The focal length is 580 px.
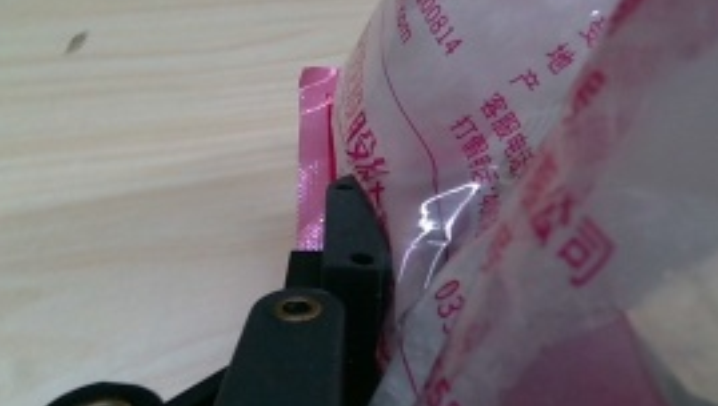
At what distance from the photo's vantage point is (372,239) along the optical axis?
0.098 meters

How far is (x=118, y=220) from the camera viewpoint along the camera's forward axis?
18.4 centimetres

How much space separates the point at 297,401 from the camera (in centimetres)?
6.2

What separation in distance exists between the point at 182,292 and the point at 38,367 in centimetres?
4.1

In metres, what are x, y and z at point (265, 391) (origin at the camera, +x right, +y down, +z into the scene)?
(-0.010, 0.021, 0.063)

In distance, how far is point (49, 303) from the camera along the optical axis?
16.1cm

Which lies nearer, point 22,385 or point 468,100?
point 468,100

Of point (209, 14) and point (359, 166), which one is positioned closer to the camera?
point (359, 166)

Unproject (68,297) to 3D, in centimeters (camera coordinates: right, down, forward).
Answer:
(-8.2, 2.7, 16.3)

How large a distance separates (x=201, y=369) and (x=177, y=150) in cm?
8.6

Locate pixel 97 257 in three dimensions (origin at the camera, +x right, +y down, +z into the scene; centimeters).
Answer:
(-7.8, 1.7, 17.3)

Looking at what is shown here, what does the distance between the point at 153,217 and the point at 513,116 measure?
5.08 inches

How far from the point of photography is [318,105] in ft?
0.538

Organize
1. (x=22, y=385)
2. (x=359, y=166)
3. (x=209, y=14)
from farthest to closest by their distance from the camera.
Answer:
(x=209, y=14), (x=22, y=385), (x=359, y=166)

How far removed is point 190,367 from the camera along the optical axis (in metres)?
0.155

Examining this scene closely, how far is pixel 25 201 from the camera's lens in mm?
183

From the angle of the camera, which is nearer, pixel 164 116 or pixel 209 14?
pixel 164 116

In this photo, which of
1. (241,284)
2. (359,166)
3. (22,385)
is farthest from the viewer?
(241,284)

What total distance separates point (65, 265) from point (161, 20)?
137 millimetres

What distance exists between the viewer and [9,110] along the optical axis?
0.209m

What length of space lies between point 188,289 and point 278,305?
3.93 inches

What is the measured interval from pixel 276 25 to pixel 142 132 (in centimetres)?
9.3

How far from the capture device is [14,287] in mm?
162
